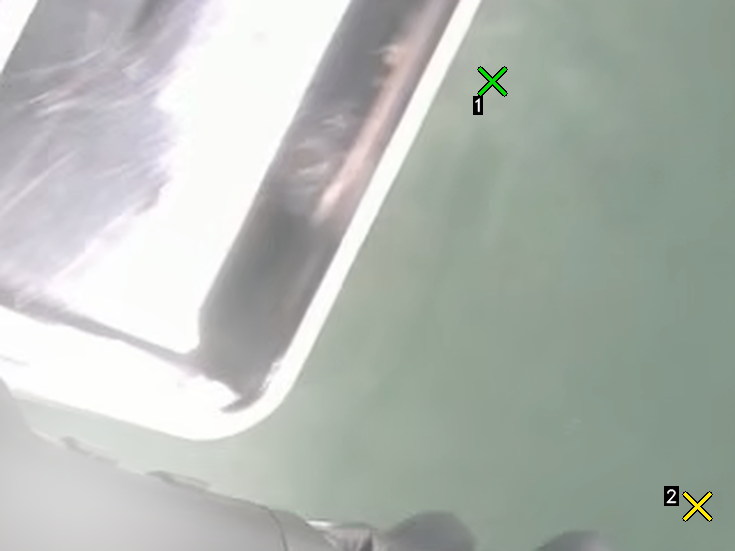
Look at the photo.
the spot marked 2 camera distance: 22.4 inches
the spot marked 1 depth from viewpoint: 15.8 inches
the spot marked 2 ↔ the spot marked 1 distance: 12.3 inches
